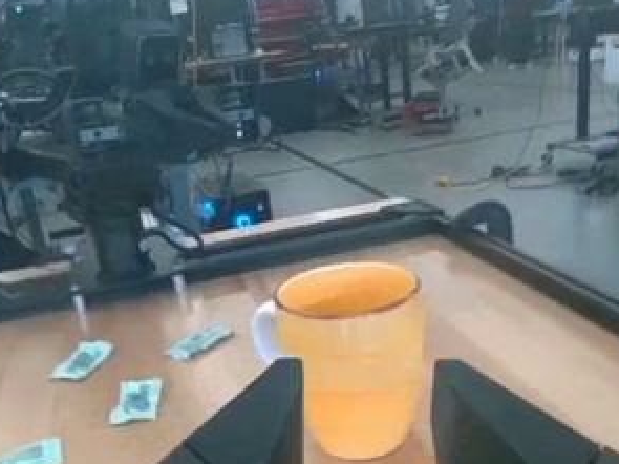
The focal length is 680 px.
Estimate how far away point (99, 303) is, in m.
0.738
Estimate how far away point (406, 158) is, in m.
4.325
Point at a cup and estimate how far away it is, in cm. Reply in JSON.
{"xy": [349, 355], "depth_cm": 37.8}
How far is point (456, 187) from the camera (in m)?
3.731
